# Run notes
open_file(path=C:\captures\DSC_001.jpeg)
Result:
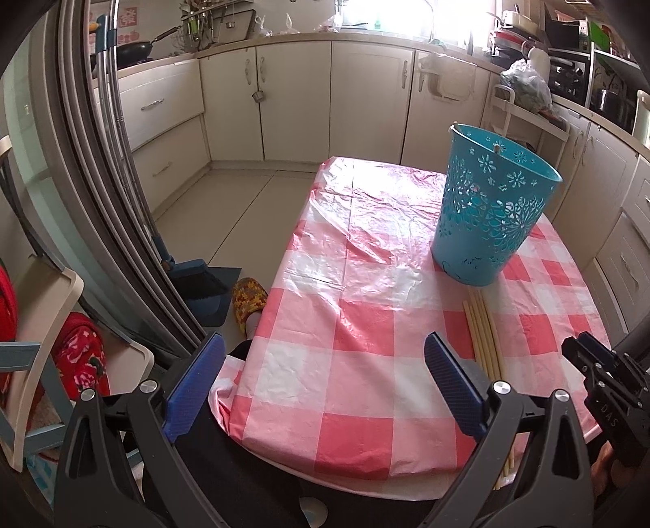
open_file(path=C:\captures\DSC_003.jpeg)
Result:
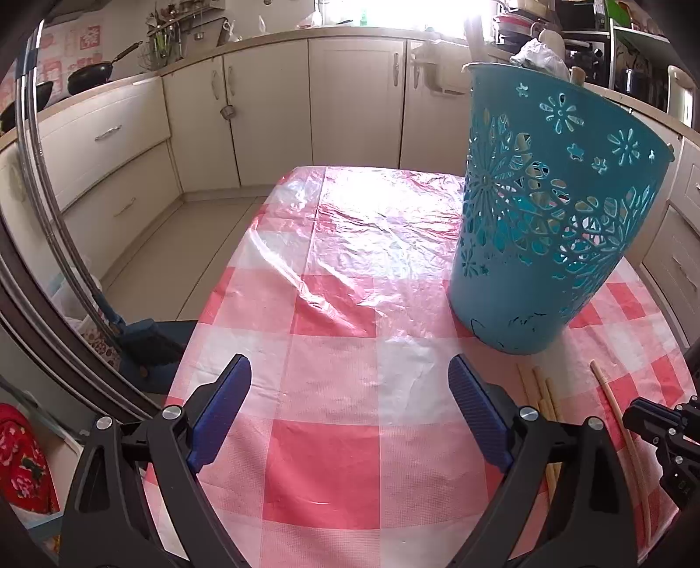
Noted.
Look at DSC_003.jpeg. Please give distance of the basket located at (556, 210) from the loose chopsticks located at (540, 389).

11.4 centimeters

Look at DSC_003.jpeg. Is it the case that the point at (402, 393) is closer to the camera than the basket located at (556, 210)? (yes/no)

no

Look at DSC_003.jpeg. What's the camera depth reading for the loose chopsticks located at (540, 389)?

12.9 centimeters

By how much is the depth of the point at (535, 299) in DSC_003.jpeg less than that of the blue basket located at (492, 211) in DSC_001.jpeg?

7.1 centimeters

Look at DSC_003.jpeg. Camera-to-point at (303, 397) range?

13.4 centimeters

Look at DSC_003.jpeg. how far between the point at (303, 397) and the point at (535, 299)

13.4 centimeters

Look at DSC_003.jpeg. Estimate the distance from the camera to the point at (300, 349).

15.6 centimeters

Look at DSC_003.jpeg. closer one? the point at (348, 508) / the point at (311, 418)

the point at (348, 508)

